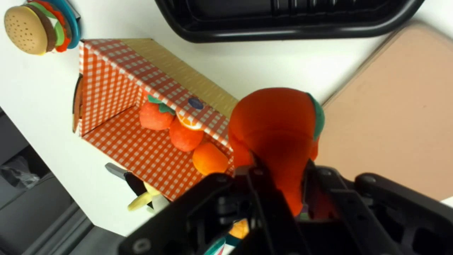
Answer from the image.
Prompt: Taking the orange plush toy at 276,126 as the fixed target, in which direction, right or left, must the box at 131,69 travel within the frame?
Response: right

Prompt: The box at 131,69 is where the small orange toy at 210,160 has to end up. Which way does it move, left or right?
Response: left

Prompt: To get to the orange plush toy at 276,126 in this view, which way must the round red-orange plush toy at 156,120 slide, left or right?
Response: right

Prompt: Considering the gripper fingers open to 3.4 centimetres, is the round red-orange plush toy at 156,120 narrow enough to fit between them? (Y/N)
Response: N

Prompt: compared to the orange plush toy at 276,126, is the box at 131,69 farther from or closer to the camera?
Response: farther

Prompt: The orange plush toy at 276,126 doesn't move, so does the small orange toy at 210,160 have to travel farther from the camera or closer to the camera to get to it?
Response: closer

